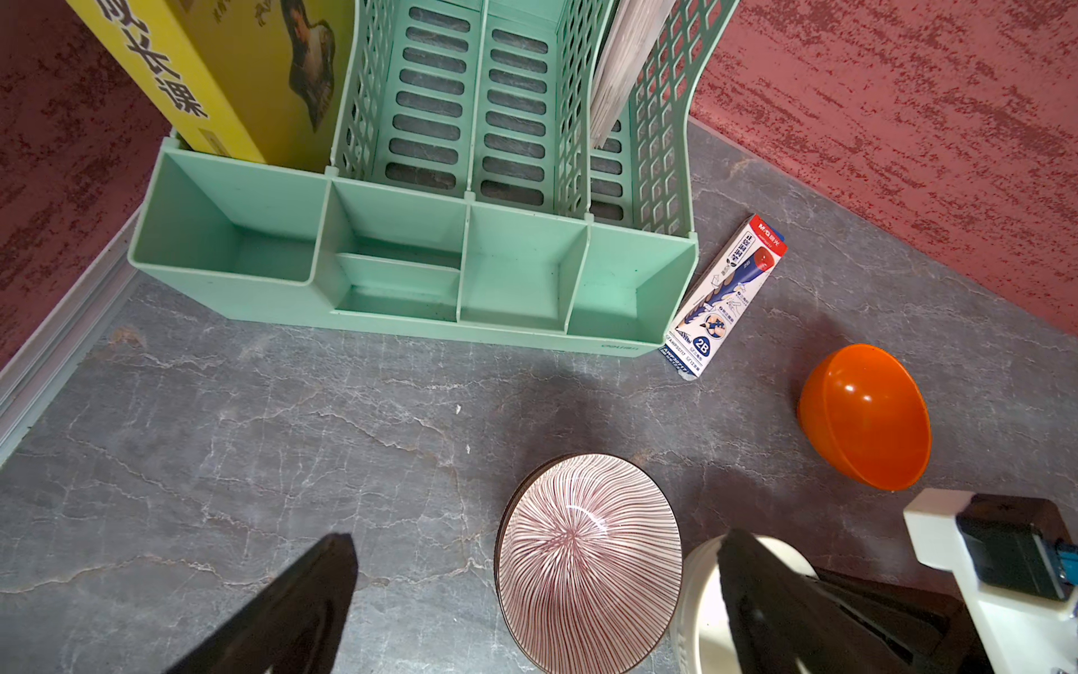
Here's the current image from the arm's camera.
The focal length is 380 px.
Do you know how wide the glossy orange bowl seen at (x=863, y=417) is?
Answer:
Looks like 11.9 centimetres.
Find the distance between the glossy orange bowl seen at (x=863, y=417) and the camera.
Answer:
Looks like 35.4 centimetres.
